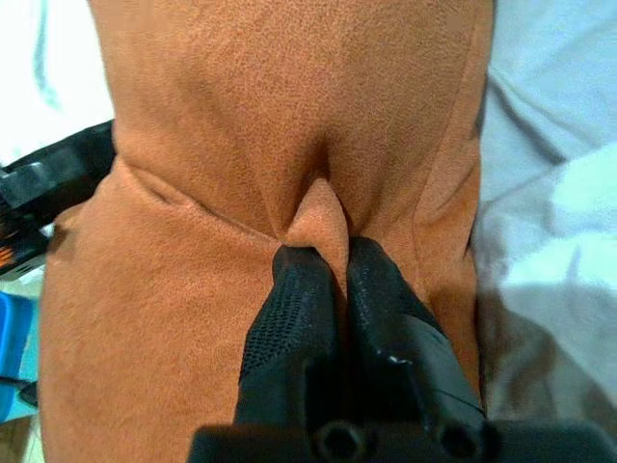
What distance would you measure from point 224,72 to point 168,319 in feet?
0.225

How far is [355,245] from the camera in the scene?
9.3 cm

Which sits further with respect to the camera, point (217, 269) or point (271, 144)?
point (217, 269)

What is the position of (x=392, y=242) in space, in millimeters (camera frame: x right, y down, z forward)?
(23, 4, 104)

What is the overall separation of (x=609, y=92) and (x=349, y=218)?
0.083 m

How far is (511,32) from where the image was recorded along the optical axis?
111 millimetres

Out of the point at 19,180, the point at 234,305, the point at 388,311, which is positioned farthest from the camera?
the point at 19,180

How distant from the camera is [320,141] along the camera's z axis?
81mm

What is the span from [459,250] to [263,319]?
7.1cm

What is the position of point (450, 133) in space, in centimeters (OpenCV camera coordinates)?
(4.0, -2.6, 10.6)

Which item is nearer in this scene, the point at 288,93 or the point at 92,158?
the point at 288,93

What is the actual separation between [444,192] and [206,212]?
0.218ft

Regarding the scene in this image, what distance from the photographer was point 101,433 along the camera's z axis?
0.116 meters

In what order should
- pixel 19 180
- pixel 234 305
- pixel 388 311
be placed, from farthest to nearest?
pixel 19 180 → pixel 234 305 → pixel 388 311

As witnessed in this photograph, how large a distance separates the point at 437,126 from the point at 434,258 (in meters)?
0.036

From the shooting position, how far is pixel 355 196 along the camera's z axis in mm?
93

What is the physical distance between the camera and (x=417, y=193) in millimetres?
106

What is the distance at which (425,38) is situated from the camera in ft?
0.277

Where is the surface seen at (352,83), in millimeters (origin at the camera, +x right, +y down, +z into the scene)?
(9, -29, 77)

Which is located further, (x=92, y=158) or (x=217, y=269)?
(x=92, y=158)

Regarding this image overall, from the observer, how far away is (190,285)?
10.8 centimetres

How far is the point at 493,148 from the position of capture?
11.7 cm

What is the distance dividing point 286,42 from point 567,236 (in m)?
0.092
